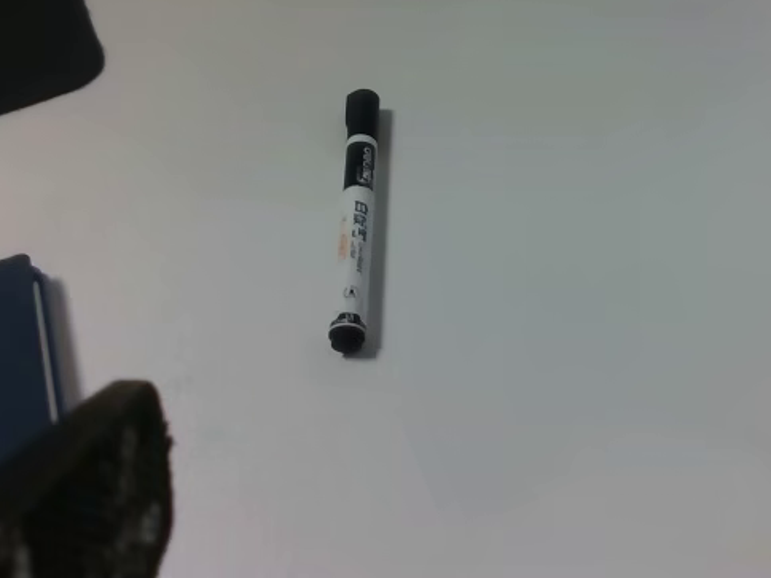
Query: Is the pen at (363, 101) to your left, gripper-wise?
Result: Yes
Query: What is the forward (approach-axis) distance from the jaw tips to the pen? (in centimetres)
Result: ~35.9cm
